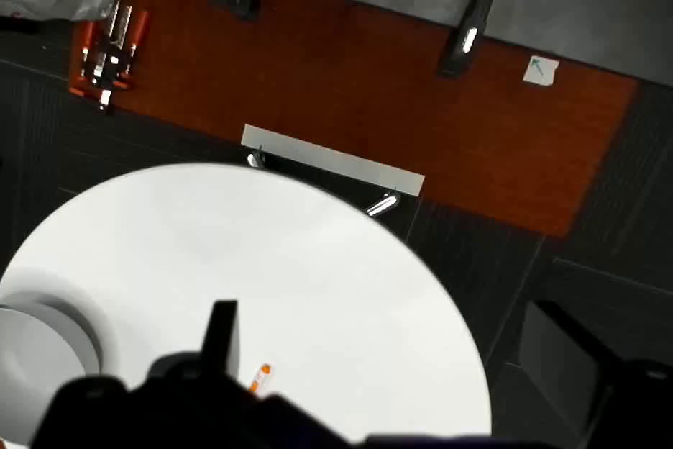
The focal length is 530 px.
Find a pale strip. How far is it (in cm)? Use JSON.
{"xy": [334, 160], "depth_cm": 129.0}
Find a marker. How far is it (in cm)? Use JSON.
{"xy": [261, 378], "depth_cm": 59.2}
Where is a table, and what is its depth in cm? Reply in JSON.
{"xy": [356, 323], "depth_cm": 55.3}
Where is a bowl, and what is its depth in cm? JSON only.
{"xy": [10, 370], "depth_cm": 61.4}
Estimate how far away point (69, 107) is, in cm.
138.6
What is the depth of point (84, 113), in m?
1.384
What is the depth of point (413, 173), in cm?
127.7
